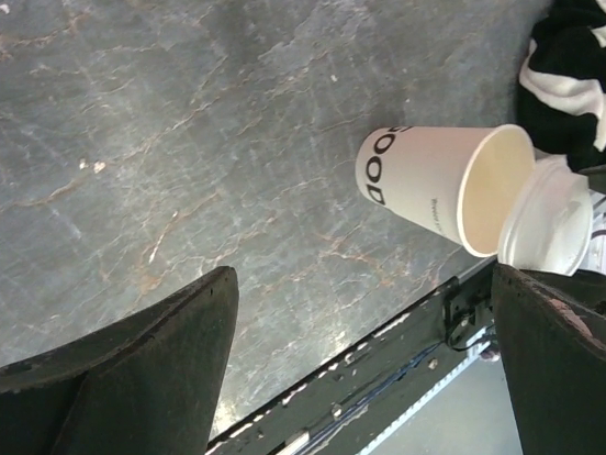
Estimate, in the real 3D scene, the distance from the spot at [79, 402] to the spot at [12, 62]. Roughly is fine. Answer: Approximately 210 mm.
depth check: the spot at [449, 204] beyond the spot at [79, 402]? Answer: Yes.
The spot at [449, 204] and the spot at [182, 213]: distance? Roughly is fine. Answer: Roughly 160 mm.
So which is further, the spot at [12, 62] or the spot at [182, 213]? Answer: The spot at [182, 213] is the more distant one.
